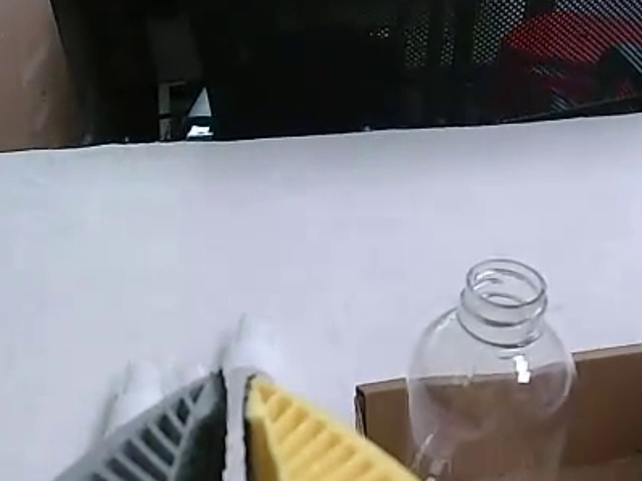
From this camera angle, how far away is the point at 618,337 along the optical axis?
0.332 m

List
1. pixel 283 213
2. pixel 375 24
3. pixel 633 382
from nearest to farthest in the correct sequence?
pixel 633 382 < pixel 283 213 < pixel 375 24

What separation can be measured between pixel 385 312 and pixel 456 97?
412 millimetres

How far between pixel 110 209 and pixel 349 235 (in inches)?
6.18

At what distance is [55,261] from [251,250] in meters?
0.115

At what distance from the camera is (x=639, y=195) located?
416mm

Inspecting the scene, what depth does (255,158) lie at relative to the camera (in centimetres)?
50.0

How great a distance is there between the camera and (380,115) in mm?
750

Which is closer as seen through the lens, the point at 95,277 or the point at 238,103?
the point at 95,277

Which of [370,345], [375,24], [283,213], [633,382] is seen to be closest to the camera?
[633,382]

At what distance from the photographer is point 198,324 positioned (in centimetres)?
36.2

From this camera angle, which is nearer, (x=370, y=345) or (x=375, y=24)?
(x=370, y=345)

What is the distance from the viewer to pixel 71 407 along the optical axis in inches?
12.48

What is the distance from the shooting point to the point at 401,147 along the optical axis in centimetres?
49.0

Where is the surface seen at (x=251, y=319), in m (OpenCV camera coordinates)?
(-0.035, 0.040, 0.362)

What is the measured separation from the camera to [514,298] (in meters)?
0.187

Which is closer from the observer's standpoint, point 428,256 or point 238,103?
point 428,256

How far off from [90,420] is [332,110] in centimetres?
50.4

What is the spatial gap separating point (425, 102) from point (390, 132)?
0.791 feet

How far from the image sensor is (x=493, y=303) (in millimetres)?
187

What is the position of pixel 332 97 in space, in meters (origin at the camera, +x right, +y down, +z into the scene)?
(0.011, -0.146, 0.741)

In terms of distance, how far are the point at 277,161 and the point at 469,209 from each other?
13.8 cm

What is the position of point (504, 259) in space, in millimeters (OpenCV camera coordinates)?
(95, 10, 384)
